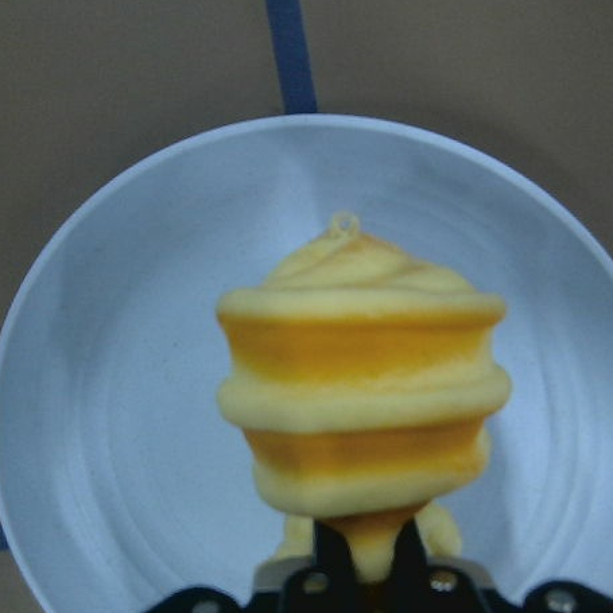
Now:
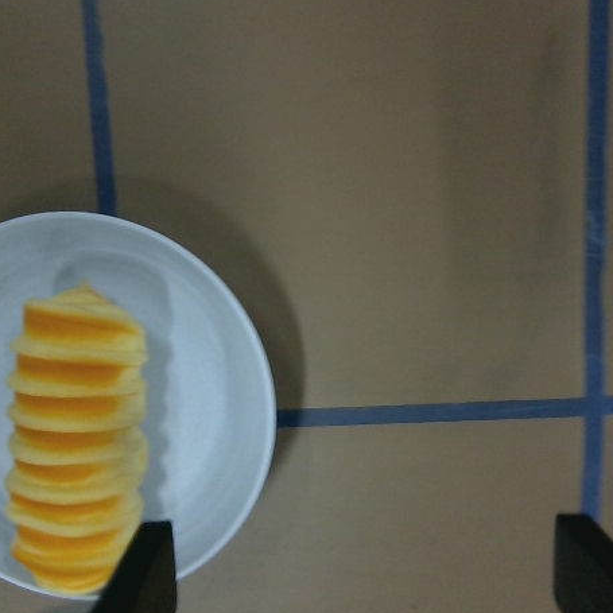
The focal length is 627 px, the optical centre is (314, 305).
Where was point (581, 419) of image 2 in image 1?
out of view
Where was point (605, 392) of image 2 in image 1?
out of view
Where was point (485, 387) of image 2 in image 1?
out of view
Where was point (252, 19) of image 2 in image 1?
out of view
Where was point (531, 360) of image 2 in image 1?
out of view
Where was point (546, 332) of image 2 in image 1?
out of view
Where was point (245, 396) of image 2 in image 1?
[588, 421]
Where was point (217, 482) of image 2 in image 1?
[533, 563]
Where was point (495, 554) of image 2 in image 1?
out of view
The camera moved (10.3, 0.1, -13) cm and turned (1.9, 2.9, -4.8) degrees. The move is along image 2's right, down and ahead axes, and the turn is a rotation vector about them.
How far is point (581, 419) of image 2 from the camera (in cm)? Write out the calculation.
Match in image 1: out of view, so can't triangulate
Depth ≈ 32.0 cm
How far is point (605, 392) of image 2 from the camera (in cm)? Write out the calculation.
Match in image 1: out of view, so can't triangulate
Depth ≈ 31.7 cm
